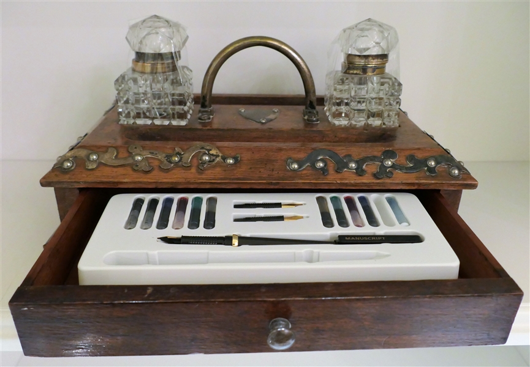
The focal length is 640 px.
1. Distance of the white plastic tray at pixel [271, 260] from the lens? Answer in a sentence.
Looking through the camera, the white plastic tray at pixel [271, 260] is about 39 centimeters away.
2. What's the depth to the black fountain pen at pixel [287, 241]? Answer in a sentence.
Relative to the camera, the black fountain pen at pixel [287, 241] sits at a depth of 41 centimeters.
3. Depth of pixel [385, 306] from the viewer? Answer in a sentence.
The z-distance from the camera to pixel [385, 306] is 36 centimeters.
